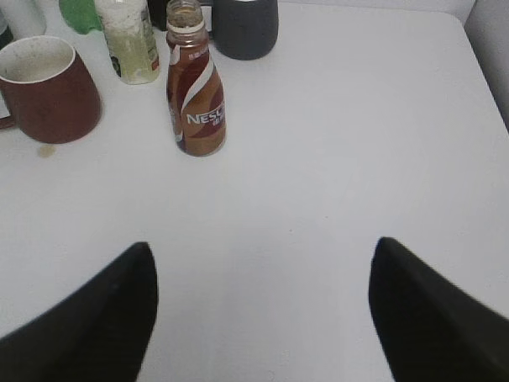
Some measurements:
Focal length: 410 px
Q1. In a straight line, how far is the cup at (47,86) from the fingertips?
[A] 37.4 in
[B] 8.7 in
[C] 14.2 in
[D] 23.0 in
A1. [C]

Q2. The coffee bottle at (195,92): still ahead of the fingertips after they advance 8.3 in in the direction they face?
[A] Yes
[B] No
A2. [A]

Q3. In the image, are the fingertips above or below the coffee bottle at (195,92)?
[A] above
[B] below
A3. [B]

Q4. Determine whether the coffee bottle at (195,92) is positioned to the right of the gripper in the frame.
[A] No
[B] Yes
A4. [A]

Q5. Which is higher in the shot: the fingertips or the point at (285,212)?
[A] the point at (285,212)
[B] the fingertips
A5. [A]

